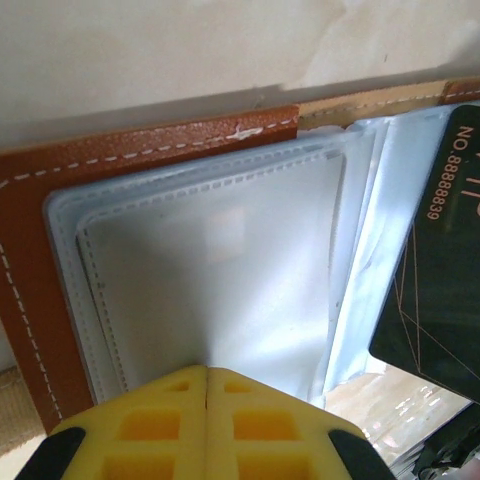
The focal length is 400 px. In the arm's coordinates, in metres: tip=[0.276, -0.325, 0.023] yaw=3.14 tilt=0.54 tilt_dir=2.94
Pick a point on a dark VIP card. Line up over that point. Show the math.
Dark VIP card: pixel (465, 251)
Where the gripper would land: (189, 362)
Error right in the image: about 0.072 m
Error up in the image: about 0.023 m
Image right, in the arm's axes = (cos(yaw), sin(yaw)) = (cos(3.14), sin(3.14)) = (-1.000, 0.002)
Image up, in the arm's axes = (-sin(yaw), cos(yaw)) = (-0.002, -1.000)
Move = error right * image right + error up * image up = 0.072 * (-1.000, 0.002) + 0.023 * (-0.002, -1.000) = (-0.072, -0.023) m
New position = tip + move = (0.276, -0.325) + (-0.072, -0.023) = (0.204, -0.348) m
Length of the move = sqrt((-0.072)^2 + (-0.023)^2) = 0.076 m
Lined up before moving (within 0.02 m)? 0.076 >= 0.02, so no
